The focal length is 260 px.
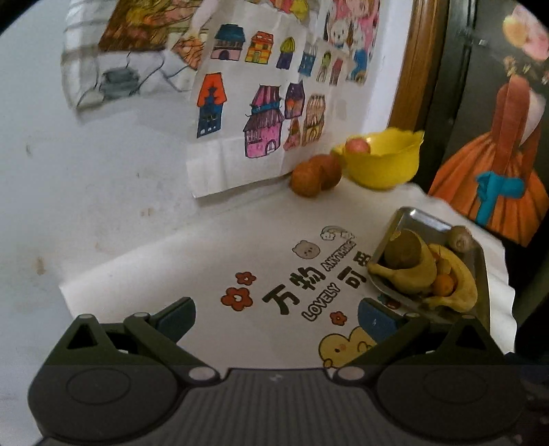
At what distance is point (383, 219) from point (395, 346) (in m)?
0.418

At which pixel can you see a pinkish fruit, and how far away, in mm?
(357, 146), 537 mm

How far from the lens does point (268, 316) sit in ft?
0.786

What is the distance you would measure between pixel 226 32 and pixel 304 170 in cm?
26.7

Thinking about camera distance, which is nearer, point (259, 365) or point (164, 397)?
point (164, 397)

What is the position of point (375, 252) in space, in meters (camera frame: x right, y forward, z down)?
(0.140, 0.340, 0.021)

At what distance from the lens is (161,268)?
25.8 centimetres

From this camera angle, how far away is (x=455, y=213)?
55.2 centimetres

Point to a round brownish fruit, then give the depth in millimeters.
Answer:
[462,238], 374 millimeters

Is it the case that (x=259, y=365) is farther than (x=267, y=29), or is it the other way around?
(x=267, y=29)

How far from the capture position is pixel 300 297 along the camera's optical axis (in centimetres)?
26.6

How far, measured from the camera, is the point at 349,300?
0.891 feet

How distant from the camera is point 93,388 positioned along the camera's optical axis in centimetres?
4.3

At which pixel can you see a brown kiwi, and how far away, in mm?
(403, 252), 295 mm

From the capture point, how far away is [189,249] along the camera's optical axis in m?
0.292

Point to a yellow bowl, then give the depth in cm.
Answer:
[381,161], 46.9 cm

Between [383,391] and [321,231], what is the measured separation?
0.335 meters

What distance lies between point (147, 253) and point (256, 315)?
148mm

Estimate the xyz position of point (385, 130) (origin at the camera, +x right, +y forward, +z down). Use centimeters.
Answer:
(29.3, 59.2, -28.6)

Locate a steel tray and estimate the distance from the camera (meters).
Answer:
(429, 221), 0.463 meters

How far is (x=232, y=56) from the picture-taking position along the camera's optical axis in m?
0.245
